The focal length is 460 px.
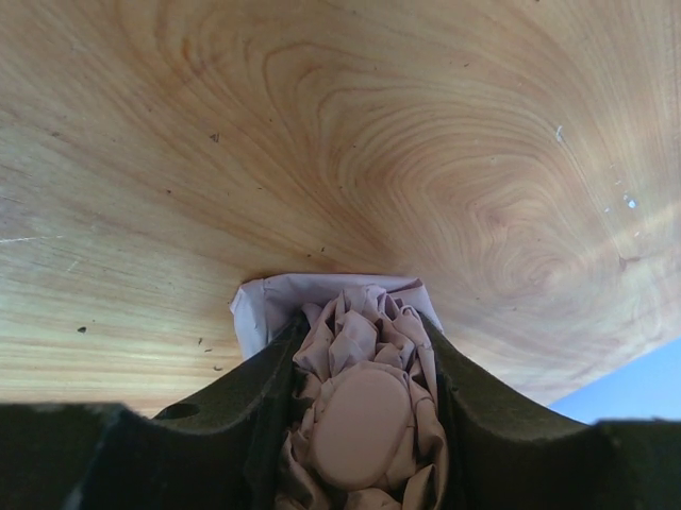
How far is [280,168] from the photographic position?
0.305 ft

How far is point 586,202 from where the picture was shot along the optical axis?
0.156m

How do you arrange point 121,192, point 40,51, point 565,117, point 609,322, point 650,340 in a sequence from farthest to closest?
1. point 650,340
2. point 609,322
3. point 565,117
4. point 121,192
5. point 40,51

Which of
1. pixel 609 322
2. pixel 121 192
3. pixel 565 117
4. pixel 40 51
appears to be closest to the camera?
pixel 40 51

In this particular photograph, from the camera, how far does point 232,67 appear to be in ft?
0.236

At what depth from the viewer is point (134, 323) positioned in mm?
120

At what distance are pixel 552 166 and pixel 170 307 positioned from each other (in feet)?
0.366

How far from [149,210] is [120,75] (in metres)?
0.029

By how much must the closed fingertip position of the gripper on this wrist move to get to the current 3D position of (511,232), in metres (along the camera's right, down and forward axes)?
(0.052, -0.027, 0.005)

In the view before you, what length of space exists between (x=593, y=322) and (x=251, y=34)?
1.090 ft

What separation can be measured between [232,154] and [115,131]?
2.0 centimetres

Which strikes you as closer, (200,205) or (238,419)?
(238,419)

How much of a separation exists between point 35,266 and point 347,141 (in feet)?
0.215

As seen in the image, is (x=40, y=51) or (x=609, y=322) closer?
(x=40, y=51)

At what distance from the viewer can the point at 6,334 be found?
10.6cm

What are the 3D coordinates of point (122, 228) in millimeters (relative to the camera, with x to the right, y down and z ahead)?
(-42, -5, 92)

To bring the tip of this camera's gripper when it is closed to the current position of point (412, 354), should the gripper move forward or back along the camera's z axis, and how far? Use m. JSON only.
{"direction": "back", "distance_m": 0.046}

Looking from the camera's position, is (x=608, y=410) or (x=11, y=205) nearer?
(x=11, y=205)

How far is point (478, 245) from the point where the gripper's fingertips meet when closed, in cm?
4.6

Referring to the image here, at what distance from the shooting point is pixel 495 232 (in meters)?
0.149

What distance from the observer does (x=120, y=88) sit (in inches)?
2.71

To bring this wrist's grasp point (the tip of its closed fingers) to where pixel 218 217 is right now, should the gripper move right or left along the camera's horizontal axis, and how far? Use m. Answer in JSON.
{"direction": "left", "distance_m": 0.032}

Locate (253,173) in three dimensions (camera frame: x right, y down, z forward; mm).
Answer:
(-17, -16, 92)

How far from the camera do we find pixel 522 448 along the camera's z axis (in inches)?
1.69

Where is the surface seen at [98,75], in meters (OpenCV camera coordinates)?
(-0.034, -0.025, 0.066)

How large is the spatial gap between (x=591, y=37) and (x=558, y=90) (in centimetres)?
1.3

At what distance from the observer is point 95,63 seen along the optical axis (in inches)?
2.55
